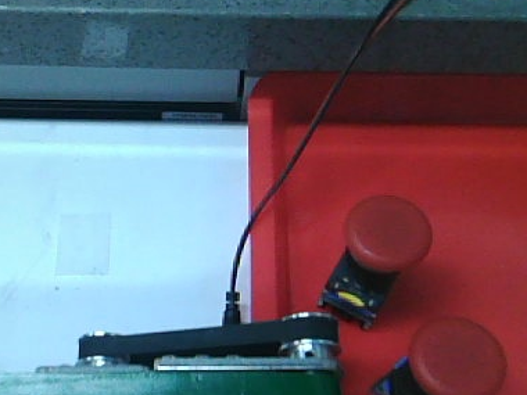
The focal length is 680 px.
The width of the red button at (387, 227) is 1.5 inches.
The segment joining the red tray at (508, 158) and the red button at (387, 227) has a length of 6.0 inches.
